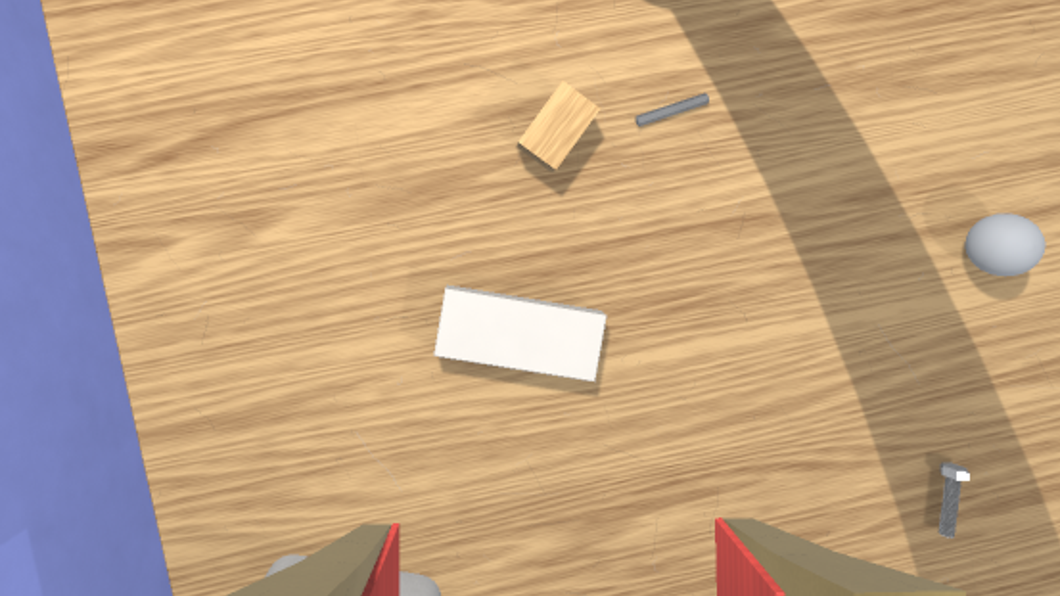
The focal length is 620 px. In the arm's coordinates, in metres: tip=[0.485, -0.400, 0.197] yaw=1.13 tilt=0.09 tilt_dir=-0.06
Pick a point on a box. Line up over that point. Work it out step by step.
Box: at (520, 334)
Spot straight below the gripper: (508, 322)
Offset right in the picture: about 0.007 m
Offset up in the picture: about -0.008 m
Picture right, in the arm's axes = (cos(yaw), sin(yaw)) = (cos(1.13), sin(1.13)) = (0.427, 0.904)
Picture up, in the arm's axes = (-sin(yaw), cos(yaw)) = (-0.904, 0.427)
Move = offset right * picture right + offset up * picture up = 0.007 * (0.427, 0.904) + (-0.008) * (-0.904, 0.427) = (0.010, 0.003) m
Goal = tip + move = (0.485, -0.400) + (0.010, 0.003) = (0.495, -0.397) m
Length of the move = sqrt(0.010^2 + 0.003^2) = 0.010 m
Lined up already (within 0.02 m)? 0.010 < 0.02, so yes
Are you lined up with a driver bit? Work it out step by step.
Driver bit: at (671, 110)
Spot straight below the gripper: (508, 322)
Offset right in the picture: about 0.112 m
Offset up in the picture: about 0.141 m
Picture right, in the arm's axes = (cos(yaw), sin(yaw)) = (cos(1.13), sin(1.13)) = (0.427, 0.904)
Picture up, in the arm's axes = (-sin(yaw), cos(yaw)) = (-0.904, 0.427)
Move = offset right * picture right + offset up * picture up = 0.112 * (0.427, 0.904) + 0.141 * (-0.904, 0.427) = (-0.080, 0.161) m
Goal = tip + move = (0.485, -0.400) + (-0.080, 0.161) = (0.405, -0.239) m
Length of the move = sqrt((-0.080)^2 + 0.161^2) = 0.180 m
Lined up (within 0.02 m)? 0.180 >= 0.02, so no
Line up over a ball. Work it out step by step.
Ball: at (1005, 244)
Spot straight below the gripper: (508, 322)
Offset right in the picture: about 0.324 m
Offset up in the picture: about 0.050 m
Picture right, in the arm's axes = (cos(yaw), sin(yaw)) = (cos(1.13), sin(1.13)) = (0.427, 0.904)
Picture up, in the arm's axes = (-sin(yaw), cos(yaw)) = (-0.904, 0.427)
Move = offset right * picture right + offset up * picture up = 0.324 * (0.427, 0.904) + 0.050 * (-0.904, 0.427) = (0.093, 0.314) m
Goal = tip + move = (0.485, -0.400) + (0.093, 0.314) = (0.578, -0.086) m
Length of the move = sqrt(0.093^2 + 0.314^2) = 0.327 m
Lined up already (within 0.02 m)? 0.327 >= 0.02, so no
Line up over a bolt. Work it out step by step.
Bolt: at (951, 497)
Spot straight below the gripper: (508, 322)
Offset right in the picture: about 0.311 m
Offset up in the picture: about -0.131 m
Picture right, in the arm's axes = (cos(yaw), sin(yaw)) = (cos(1.13), sin(1.13)) = (0.427, 0.904)
Picture up, in the arm's axes = (-sin(yaw), cos(yaw)) = (-0.904, 0.427)
Move = offset right * picture right + offset up * picture up = 0.311 * (0.427, 0.904) + (-0.131) * (-0.904, 0.427) = (0.251, 0.225) m
Goal = tip + move = (0.485, -0.400) + (0.251, 0.225) = (0.736, -0.175) m
Length of the move = sqrt(0.251^2 + 0.225^2) = 0.337 m
Lined up already (within 0.02 m)? 0.337 >= 0.02, so no
